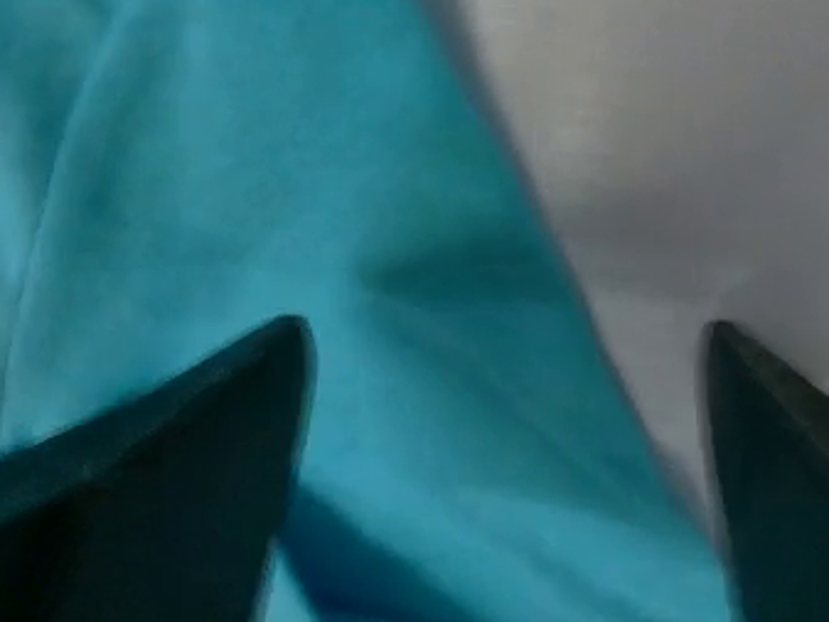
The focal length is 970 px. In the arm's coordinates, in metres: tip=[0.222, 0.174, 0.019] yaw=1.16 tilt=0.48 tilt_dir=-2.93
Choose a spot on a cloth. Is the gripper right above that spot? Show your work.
Cloth: pixel (92, 99)
Where the gripper would land: (519, 314)
Error right in the image ≈ -0.070 m
Error up in the image ≈ 0.032 m
Image right, in the arm's axes = (cos(yaw), sin(yaw)) = (cos(1.16), sin(1.16)) = (0.399, 0.917)
Image up, in the arm's axes = (-sin(yaw), cos(yaw)) = (-0.917, 0.399)
Move = error right × image right + error up × image up = -0.070 × (0.399, 0.917) + 0.032 × (-0.917, 0.399) = (-0.057, -0.051) m
Target = tip + move = (0.222, 0.174) + (-0.057, -0.051) = (0.165, 0.123) m
Length of the move = √((-0.057)² + (-0.051)²) = 0.076 m
Lined up (within 0.02 m)? 0.076 ≥ 0.02, so no
